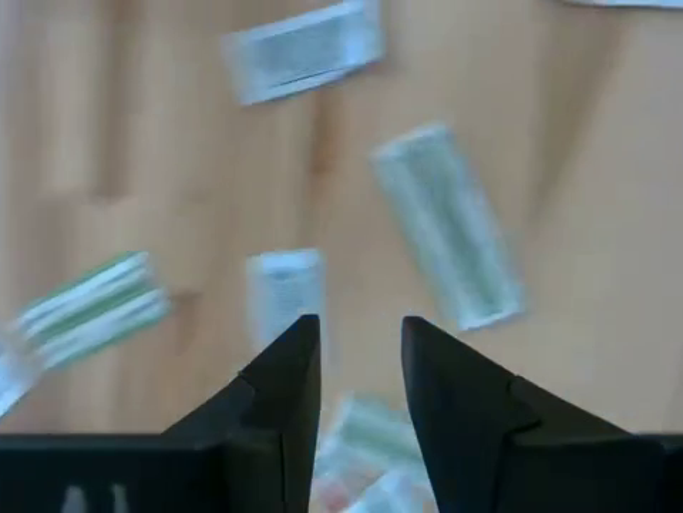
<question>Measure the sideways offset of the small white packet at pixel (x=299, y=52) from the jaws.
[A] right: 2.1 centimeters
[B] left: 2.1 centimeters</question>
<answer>B</answer>
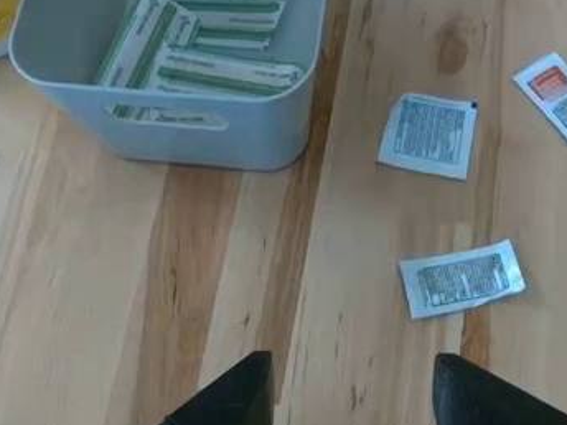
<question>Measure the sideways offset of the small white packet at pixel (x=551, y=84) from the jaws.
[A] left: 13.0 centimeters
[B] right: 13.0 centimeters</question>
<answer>B</answer>
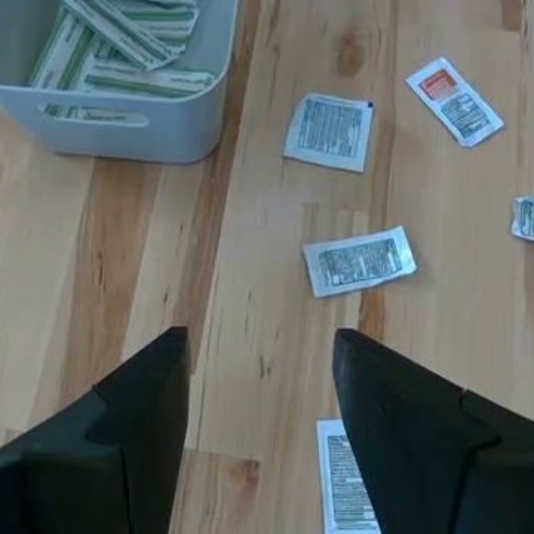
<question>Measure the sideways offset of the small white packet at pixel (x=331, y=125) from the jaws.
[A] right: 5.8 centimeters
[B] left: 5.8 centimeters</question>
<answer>A</answer>
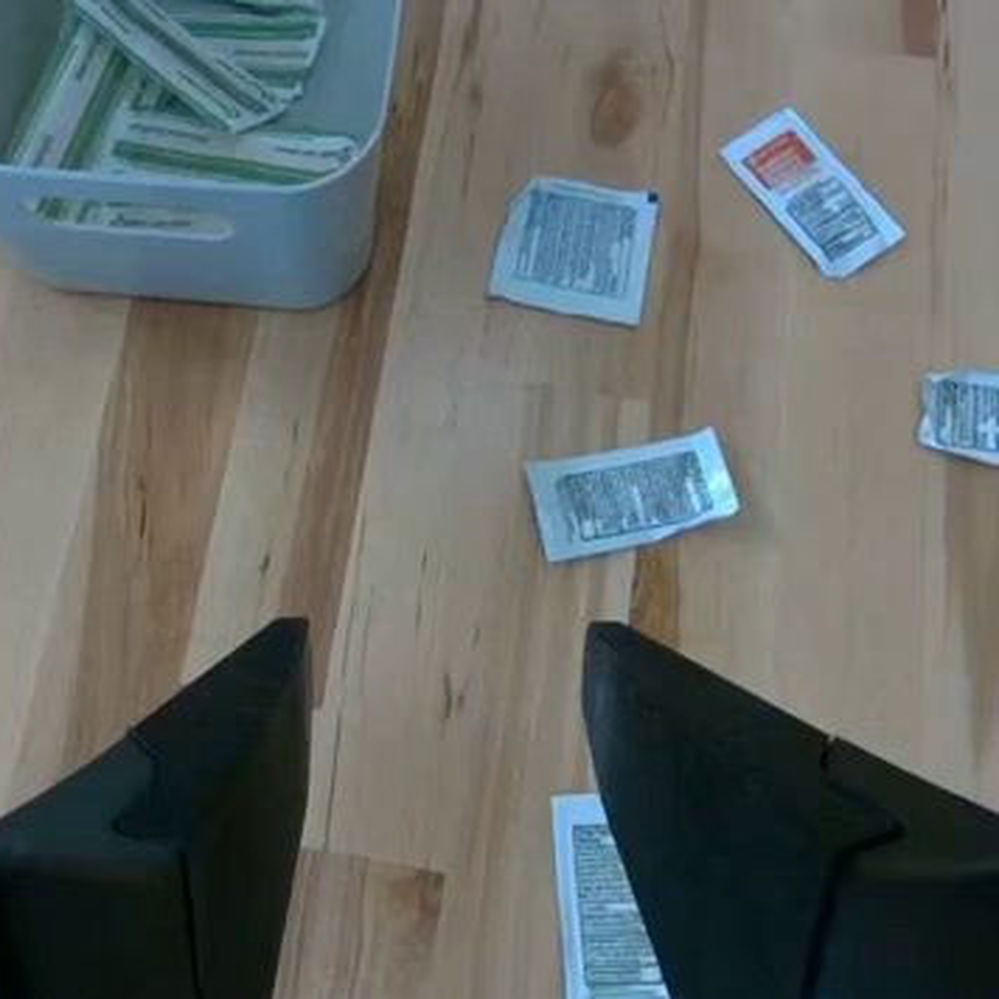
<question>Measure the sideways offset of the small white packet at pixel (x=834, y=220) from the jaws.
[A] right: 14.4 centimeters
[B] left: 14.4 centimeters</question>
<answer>A</answer>
